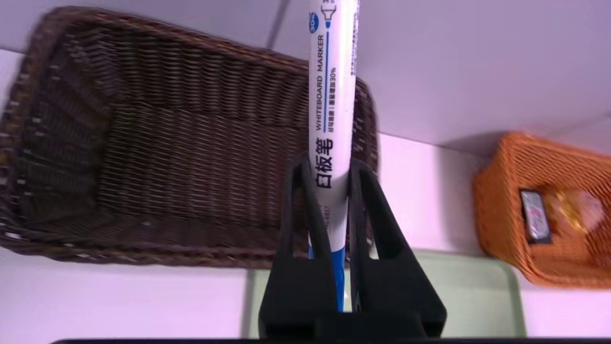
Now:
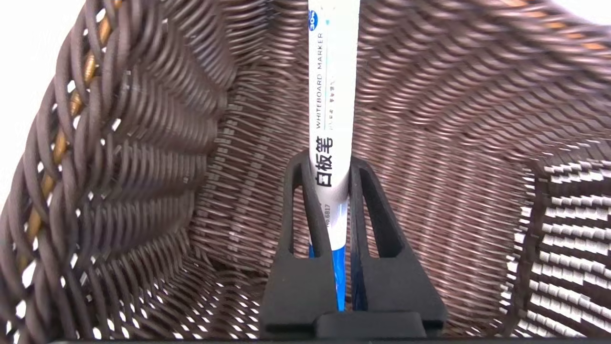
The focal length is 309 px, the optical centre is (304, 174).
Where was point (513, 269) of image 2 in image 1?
hidden
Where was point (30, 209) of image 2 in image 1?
out of view
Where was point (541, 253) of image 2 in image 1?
hidden
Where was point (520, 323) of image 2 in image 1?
hidden
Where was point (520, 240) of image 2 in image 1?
hidden
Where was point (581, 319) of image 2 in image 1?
hidden
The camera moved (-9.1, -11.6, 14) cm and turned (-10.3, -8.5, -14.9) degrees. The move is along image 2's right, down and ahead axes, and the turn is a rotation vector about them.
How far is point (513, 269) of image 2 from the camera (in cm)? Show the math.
In image 1: hidden, so can't triangulate
Depth by eye ≈ 22.7 cm
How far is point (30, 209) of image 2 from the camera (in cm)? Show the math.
In image 1: out of view, so can't triangulate
Depth by eye ≈ 8.7 cm
